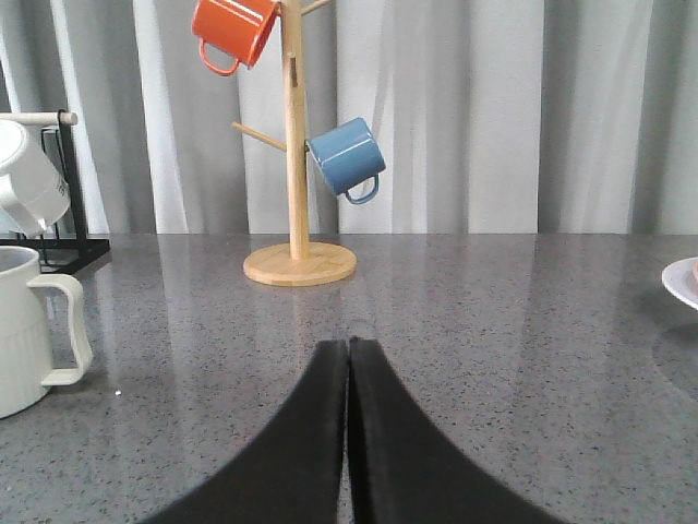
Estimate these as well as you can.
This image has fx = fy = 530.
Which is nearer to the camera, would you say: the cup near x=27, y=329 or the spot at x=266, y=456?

The spot at x=266, y=456

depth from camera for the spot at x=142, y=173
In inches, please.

About 31in

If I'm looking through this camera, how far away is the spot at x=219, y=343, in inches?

About 17in

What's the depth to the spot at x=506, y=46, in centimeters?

About 67cm

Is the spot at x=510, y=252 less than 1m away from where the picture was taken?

Yes

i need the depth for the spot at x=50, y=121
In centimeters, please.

About 59cm

